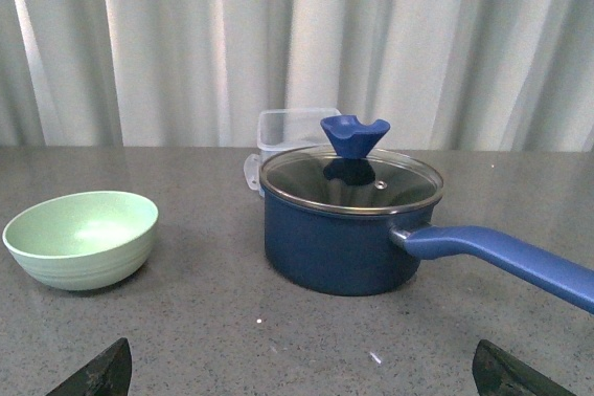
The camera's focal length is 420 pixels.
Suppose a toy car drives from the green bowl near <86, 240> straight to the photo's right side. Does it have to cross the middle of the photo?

yes

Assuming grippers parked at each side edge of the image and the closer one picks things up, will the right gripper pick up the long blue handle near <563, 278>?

yes

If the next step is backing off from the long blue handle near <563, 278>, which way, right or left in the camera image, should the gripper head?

left

